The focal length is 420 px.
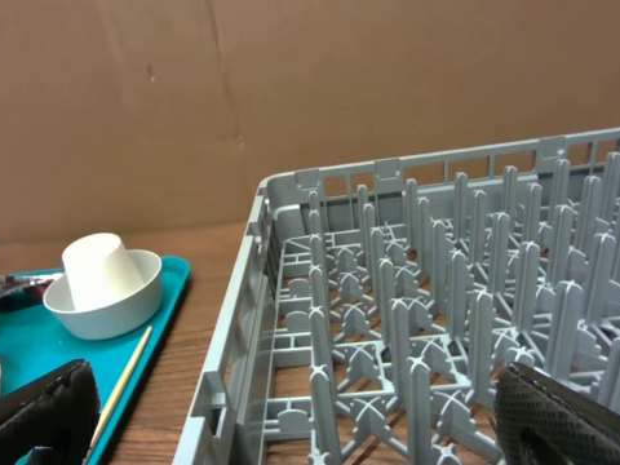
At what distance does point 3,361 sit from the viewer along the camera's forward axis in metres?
0.41

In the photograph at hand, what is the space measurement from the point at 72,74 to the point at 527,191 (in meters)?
0.59

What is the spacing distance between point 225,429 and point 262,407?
0.09m

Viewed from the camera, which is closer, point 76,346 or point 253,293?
point 253,293

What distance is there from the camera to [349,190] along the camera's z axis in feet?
1.63

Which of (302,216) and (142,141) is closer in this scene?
(302,216)

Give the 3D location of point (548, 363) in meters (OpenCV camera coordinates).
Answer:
(0.163, 0.090, 0.292)

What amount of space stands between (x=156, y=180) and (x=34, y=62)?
0.737ft

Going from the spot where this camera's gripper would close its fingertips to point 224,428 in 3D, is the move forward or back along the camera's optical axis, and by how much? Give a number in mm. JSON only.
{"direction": "forward", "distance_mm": 104}

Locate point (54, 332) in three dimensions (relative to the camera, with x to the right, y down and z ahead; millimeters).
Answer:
(-274, 108, 438)

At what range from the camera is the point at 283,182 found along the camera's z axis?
1.623ft

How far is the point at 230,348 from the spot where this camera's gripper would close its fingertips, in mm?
148

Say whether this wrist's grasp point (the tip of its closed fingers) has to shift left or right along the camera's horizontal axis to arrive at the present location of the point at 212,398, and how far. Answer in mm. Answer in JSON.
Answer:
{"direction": "left", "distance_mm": 44}

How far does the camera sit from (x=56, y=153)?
2.028ft

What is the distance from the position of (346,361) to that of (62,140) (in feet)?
1.78

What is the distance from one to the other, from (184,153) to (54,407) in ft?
1.85

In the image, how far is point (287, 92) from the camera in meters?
0.56

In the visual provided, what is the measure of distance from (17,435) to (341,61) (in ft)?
1.78

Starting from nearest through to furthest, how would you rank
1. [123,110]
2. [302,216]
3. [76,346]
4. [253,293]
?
[253,293] → [76,346] → [302,216] → [123,110]

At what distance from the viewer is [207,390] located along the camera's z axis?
0.657 ft

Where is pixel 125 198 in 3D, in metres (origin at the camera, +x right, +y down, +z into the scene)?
(-0.289, -0.054, 0.646)

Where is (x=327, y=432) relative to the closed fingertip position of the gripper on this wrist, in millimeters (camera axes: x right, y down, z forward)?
(13, 73, 131)

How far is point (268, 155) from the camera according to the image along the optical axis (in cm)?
60.1

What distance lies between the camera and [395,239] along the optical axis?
0.50 meters

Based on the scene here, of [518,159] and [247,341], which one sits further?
[518,159]

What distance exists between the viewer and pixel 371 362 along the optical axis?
30.3 cm

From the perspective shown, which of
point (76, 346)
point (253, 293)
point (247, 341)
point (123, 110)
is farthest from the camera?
point (123, 110)
